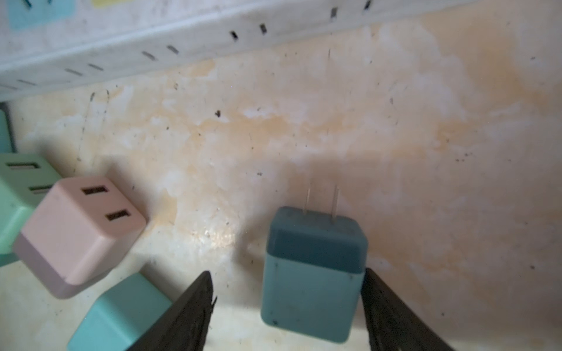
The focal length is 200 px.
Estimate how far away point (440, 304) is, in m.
0.100
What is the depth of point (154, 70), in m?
0.107
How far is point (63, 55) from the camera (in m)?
0.085
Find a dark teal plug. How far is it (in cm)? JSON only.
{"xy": [313, 273], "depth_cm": 7.9}
